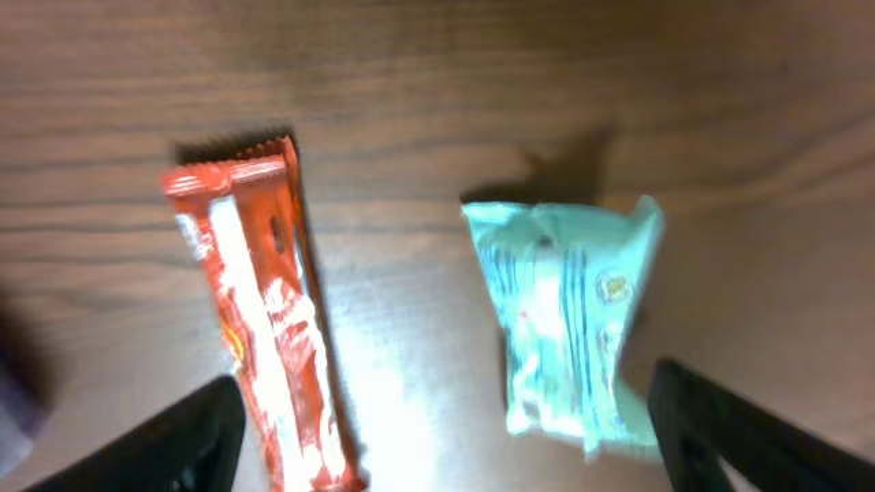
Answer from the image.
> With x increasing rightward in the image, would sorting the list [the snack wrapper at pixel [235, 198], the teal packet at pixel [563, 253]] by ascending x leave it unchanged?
yes
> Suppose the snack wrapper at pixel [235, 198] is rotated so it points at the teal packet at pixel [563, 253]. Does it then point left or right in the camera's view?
right
